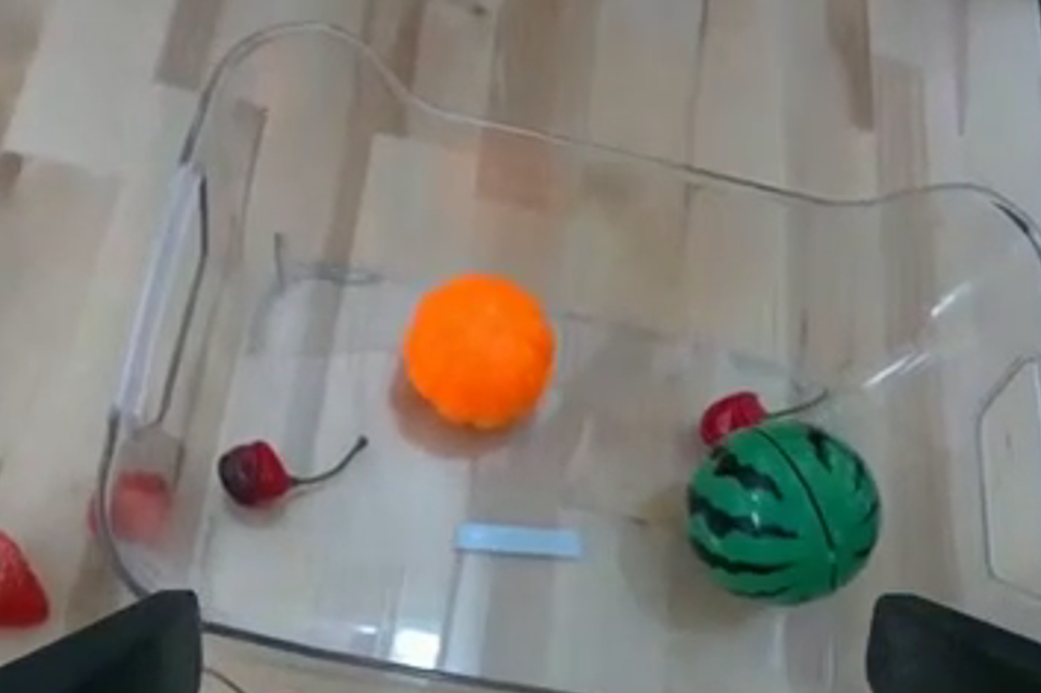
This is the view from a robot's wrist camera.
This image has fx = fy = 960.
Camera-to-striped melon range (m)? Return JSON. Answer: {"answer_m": 0.301}
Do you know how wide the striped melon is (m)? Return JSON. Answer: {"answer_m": 0.061}
